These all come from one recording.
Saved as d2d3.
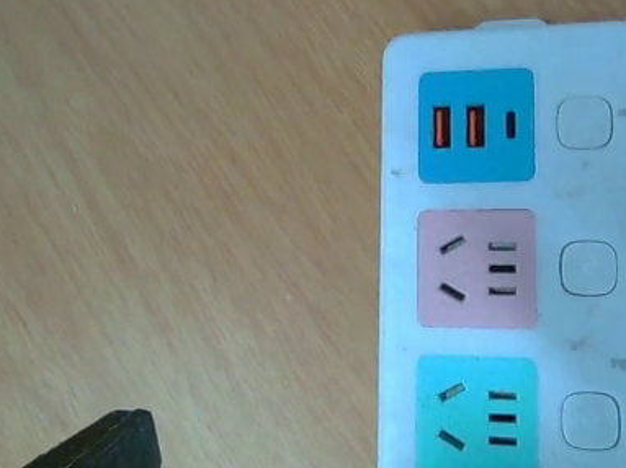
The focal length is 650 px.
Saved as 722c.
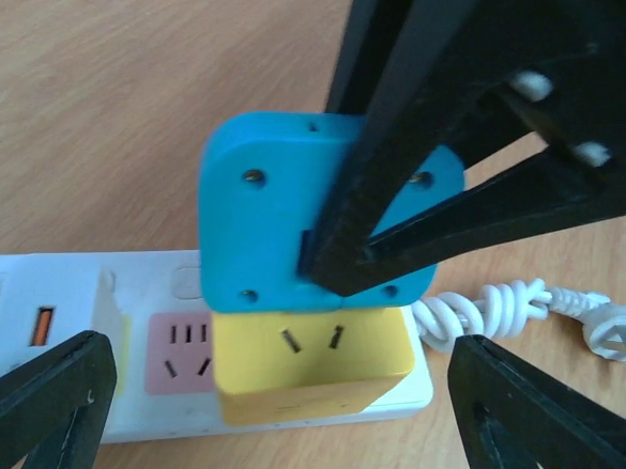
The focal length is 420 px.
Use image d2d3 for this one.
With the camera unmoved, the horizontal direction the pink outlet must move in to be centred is left.
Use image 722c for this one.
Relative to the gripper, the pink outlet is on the left.
